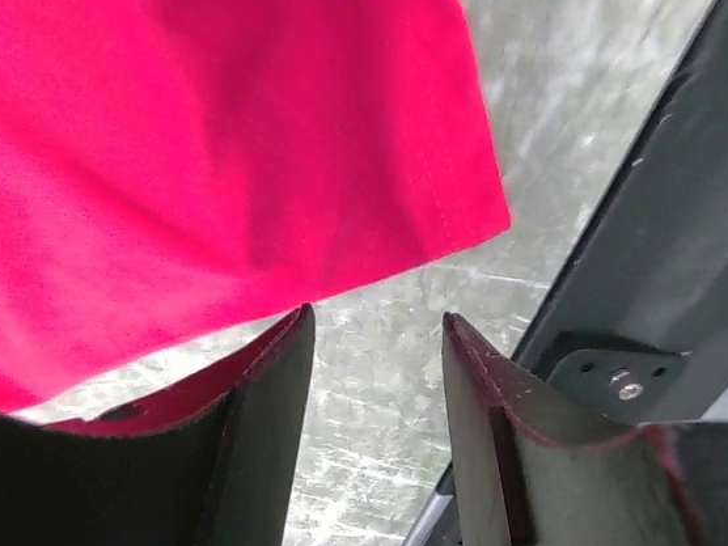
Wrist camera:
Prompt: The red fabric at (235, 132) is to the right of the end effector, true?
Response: No.

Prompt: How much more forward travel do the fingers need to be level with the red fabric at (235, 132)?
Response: 24mm.

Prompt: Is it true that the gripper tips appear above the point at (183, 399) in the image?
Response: Yes.

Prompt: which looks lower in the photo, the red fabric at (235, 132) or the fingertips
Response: The fingertips.

